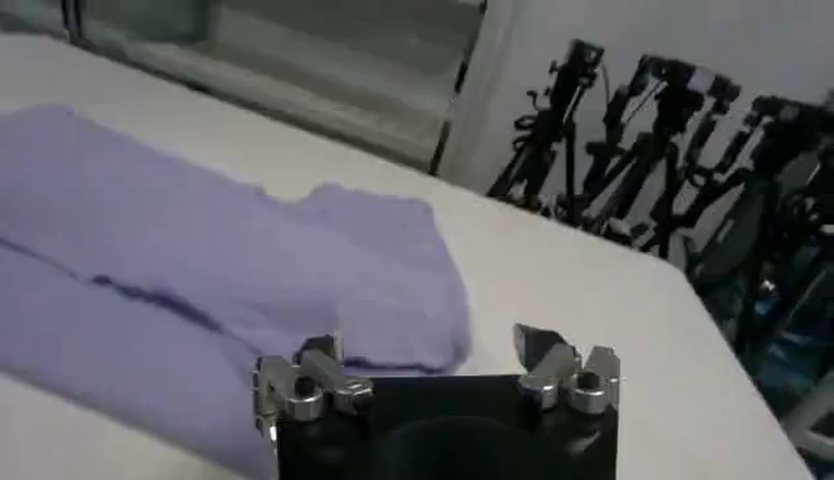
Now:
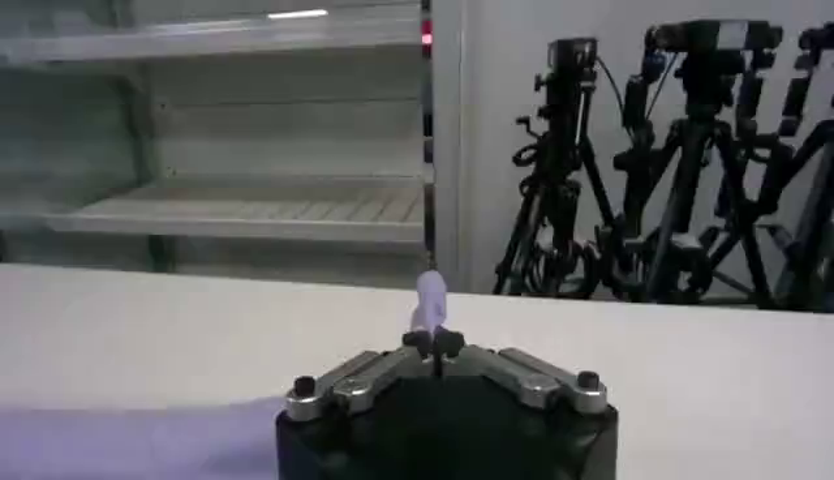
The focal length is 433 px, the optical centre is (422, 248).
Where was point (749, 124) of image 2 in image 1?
[695, 153]
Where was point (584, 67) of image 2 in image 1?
[588, 67]
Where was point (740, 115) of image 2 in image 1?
[692, 145]
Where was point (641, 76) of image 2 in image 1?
[628, 89]
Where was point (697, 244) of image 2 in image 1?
[628, 232]
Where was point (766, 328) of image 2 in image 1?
[619, 254]
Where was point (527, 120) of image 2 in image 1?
[535, 95]
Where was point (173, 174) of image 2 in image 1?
[226, 41]
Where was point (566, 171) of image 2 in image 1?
[550, 141]
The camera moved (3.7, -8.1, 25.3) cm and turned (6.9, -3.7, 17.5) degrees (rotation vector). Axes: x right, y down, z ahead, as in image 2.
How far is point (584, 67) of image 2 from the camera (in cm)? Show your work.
In image 1: (588, 67)
Lens distortion: small
Without the rotation = (588, 67) rotated by (-6.9, 3.7, -17.5) degrees = (558, 78)
Shift in x = 558 - 584 = -26 px
Pixels from centre = 558 - 422 = 136 px
Depth = (focal length * move right - pixels from centre * move ahead) / shift = (433 * 3.7 - 136 * 25.3) / (-26) = (1602.1 - 3440.8) / (-26) = -1838.7 / (-26) = 70.7 cm
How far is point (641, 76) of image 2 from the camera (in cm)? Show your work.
In image 1: (628, 89)
Lens distortion: small
Without the rotation = (628, 89) rotated by (-6.9, 3.7, -17.5) degrees = (603, 85)
Shift in x = 603 - 641 = -38 px
Pixels from centre = 603 - 422 = 181 px
Depth = (focal length * move right - pixels from centre * move ahead) / shift = (433 * 3.7 - 181 * 25.3) / (-38) = (1602.1 - 4579.3) / (-38) = -2977.2 / (-38) = 78.3 cm
